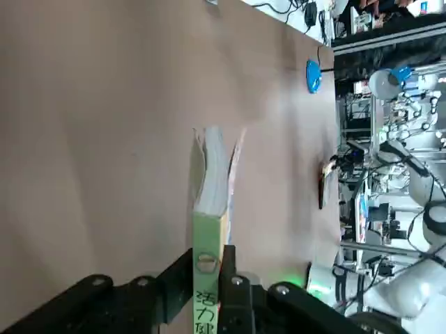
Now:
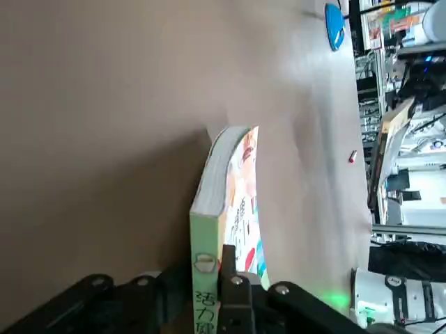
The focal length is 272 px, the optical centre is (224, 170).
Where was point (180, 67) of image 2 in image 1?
[203, 97]
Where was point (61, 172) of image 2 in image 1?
[159, 129]
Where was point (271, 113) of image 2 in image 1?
[249, 127]
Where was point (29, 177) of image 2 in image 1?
[152, 128]
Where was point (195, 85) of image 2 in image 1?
[209, 106]
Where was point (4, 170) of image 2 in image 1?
[147, 124]
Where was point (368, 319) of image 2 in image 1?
hidden
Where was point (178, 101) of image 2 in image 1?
[200, 112]
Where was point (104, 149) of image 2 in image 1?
[172, 125]
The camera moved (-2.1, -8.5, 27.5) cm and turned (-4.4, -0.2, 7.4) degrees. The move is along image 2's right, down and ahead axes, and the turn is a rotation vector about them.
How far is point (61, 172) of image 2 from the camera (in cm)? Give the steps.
In image 1: (159, 129)
Lens distortion: small
Corrected for the turn = (159, 129) rotated by (4.4, 0.2, -7.4) degrees = (153, 116)
Parallax in x = 153 - 61 = 92 px
Pixels from centre = 153 - 224 = -71 px
Depth = (focal length × move right - pixels from centre × move ahead) / parallax = (272 × (-2.1) - (-71) × 27.5) / 92 = (-571.2 - (-1952.5)) / 92 = 1381.3 / 92 = 15.0 cm
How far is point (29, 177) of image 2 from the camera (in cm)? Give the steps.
In image 1: (152, 128)
Lens distortion: small
Corrected for the turn = (152, 128) rotated by (4.4, 0.2, -7.4) degrees = (146, 116)
Parallax in x = 146 - 29 = 117 px
Pixels from centre = 146 - 224 = -78 px
Depth = (focal length × move right - pixels from centre × move ahead) / parallax = (272 × (-2.1) - (-78) × 27.5) / 117 = (-571.2 - (-2145)) / 117 = 1573.8 / 117 = 13.5 cm
